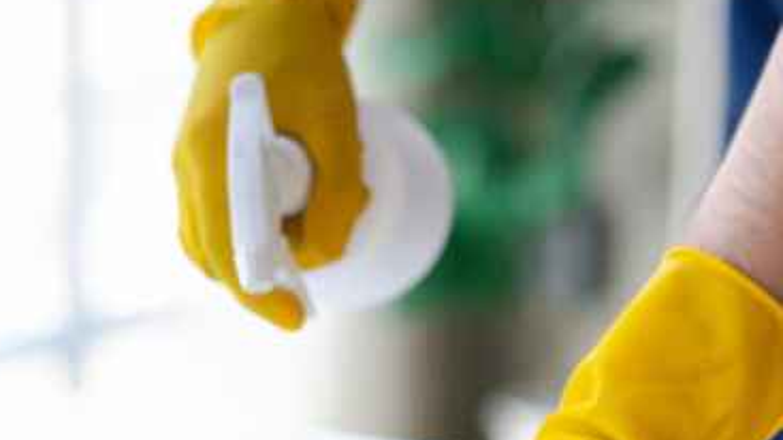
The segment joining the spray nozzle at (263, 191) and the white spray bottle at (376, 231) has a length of 170 millimeters.
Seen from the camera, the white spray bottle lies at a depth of 997 millimeters.
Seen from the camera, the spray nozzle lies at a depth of 840 millimeters.
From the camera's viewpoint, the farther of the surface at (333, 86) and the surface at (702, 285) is the surface at (333, 86).
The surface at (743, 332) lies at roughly 803 millimeters from the camera.
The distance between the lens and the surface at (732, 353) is 801 millimeters.
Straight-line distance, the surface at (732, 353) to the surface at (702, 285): 40 millimeters.
